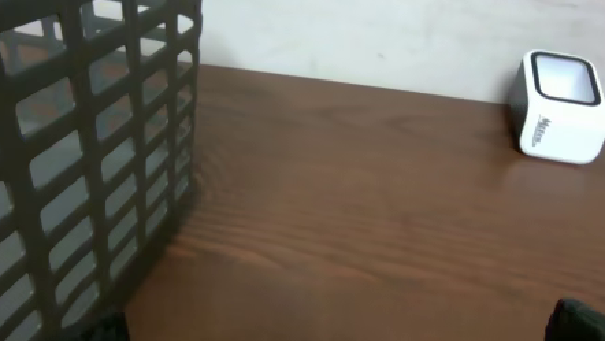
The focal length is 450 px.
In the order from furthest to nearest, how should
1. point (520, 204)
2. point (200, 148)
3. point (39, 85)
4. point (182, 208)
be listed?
point (200, 148)
point (520, 204)
point (182, 208)
point (39, 85)

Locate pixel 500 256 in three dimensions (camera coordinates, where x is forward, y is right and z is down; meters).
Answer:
(0.357, 0.164, 0.072)

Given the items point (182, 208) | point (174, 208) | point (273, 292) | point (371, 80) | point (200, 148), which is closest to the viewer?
point (273, 292)

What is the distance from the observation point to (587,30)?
21.12 inches

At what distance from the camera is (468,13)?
548 millimetres

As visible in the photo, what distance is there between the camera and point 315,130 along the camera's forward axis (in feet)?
1.651

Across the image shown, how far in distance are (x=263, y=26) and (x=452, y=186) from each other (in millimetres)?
334

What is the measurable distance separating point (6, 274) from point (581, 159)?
0.522 m

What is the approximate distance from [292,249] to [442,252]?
123 mm

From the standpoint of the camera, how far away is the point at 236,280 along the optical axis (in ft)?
1.056

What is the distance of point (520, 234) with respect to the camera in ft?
1.249

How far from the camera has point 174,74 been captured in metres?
0.252

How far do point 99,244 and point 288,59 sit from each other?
1.430ft

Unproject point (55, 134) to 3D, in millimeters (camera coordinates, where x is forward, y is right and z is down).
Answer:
(171, -91, -13)

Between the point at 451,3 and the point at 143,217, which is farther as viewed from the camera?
the point at 451,3

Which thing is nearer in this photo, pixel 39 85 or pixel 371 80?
pixel 39 85

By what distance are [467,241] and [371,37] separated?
324 millimetres

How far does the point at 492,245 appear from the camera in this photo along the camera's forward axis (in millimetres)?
367

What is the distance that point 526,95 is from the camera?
1.589ft

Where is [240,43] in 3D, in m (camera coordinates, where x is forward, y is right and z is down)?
(0.616, -0.084, -0.175)

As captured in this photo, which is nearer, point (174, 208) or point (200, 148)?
point (174, 208)

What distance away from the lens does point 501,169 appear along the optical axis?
46.6 centimetres

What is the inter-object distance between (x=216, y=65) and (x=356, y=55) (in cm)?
19.8
